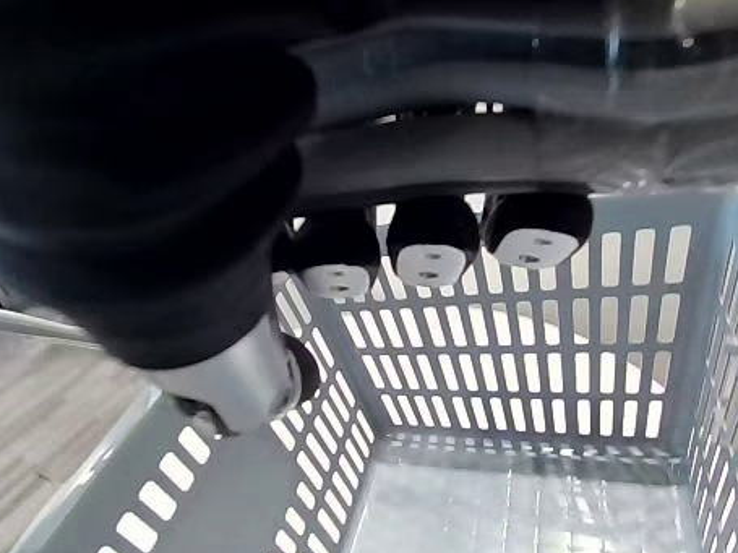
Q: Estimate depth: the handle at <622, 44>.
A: 6.6 cm
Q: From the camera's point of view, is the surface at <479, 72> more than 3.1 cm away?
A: yes
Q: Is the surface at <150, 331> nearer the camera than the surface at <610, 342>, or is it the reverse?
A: the surface at <150, 331>
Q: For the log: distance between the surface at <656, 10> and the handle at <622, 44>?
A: 0.6 cm
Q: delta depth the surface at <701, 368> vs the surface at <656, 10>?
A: 19.9 cm
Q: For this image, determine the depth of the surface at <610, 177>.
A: 7.8 cm
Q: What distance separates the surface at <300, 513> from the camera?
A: 28.1 cm
